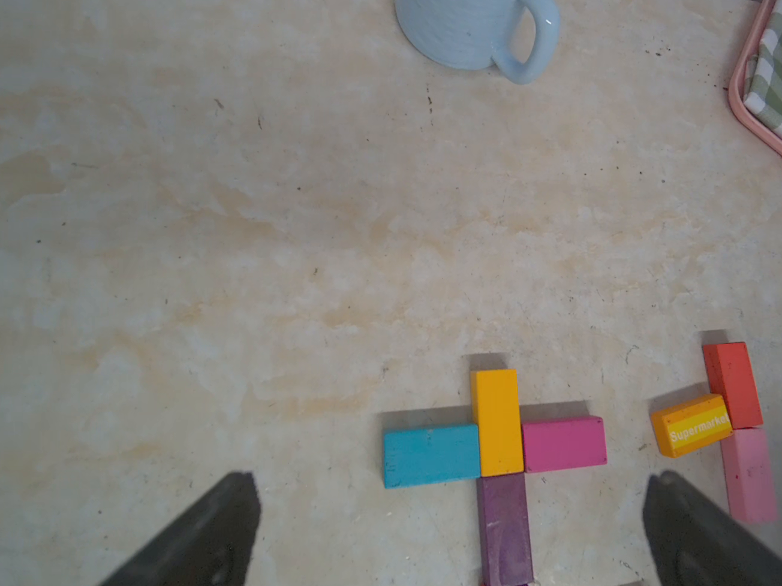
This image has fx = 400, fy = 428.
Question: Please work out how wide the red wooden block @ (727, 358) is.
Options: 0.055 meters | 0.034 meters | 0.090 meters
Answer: 0.034 meters

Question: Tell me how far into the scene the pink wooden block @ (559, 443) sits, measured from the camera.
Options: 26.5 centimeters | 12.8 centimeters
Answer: 26.5 centimeters

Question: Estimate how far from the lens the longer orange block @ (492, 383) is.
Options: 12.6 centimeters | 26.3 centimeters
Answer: 26.3 centimeters

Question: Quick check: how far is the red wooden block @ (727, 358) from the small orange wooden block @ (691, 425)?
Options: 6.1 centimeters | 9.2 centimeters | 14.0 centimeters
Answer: 6.1 centimeters

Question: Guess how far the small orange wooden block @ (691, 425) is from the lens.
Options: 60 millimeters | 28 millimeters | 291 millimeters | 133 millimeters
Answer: 291 millimeters

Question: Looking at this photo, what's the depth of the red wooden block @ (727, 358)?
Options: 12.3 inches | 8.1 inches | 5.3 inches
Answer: 12.3 inches

